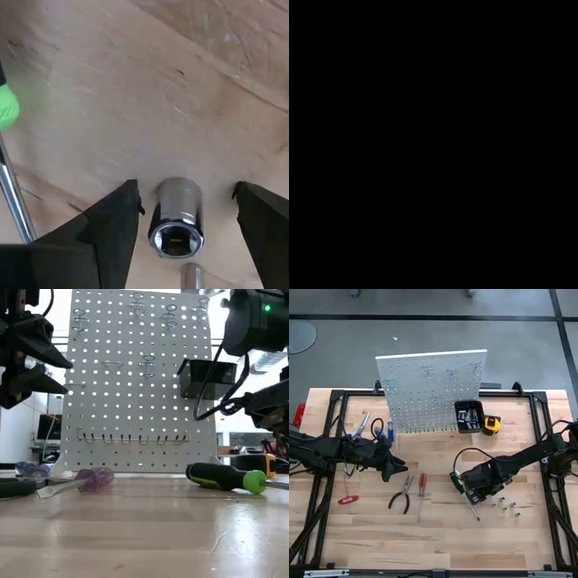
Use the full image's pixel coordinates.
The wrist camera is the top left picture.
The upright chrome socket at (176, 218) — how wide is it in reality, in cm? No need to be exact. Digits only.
2
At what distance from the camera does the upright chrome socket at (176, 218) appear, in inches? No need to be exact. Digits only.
4
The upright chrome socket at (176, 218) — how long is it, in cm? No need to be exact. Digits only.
3
